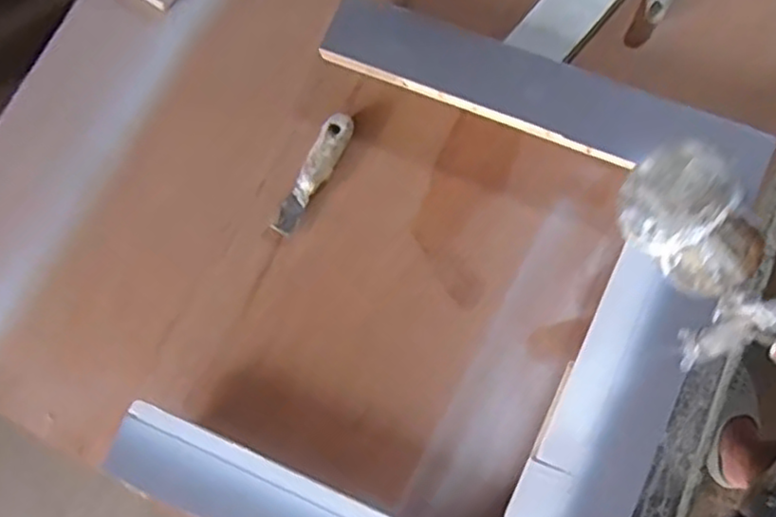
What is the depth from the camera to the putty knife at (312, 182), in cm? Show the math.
Opposite edges: (346, 114), (281, 236)
True size across the line of sight ≈ 15.6 cm
Apparent size = √((346 - 281)² + (236 - 114)²) = 138 px
Focal length ≈ 680 px
Depth = focal length × true size / apparent size = 680 × 15.6 / 138 = 76.9 cm
